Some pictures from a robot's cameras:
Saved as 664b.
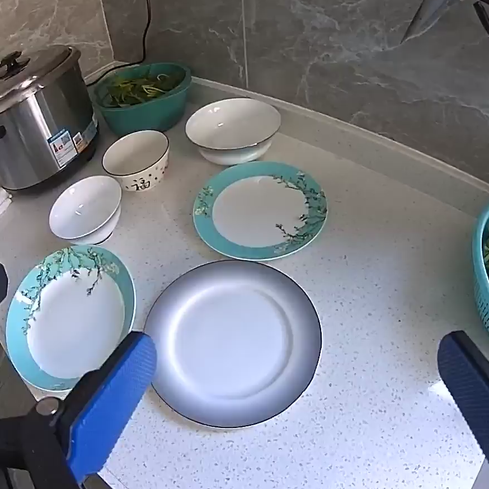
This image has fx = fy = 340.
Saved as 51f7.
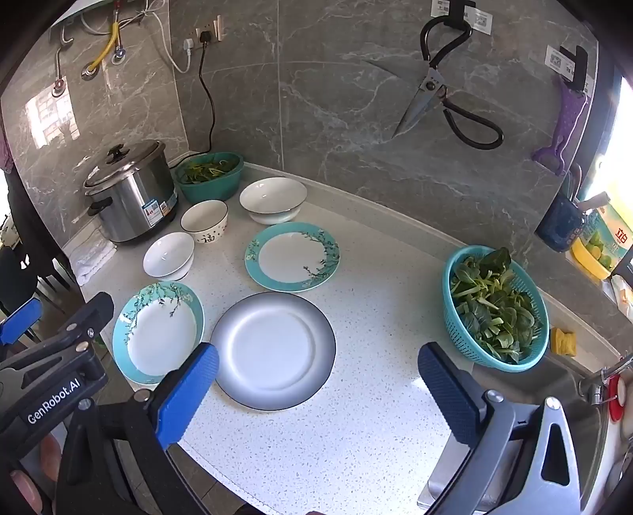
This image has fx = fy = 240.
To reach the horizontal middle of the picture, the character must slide right.
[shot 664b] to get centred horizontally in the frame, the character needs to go right.
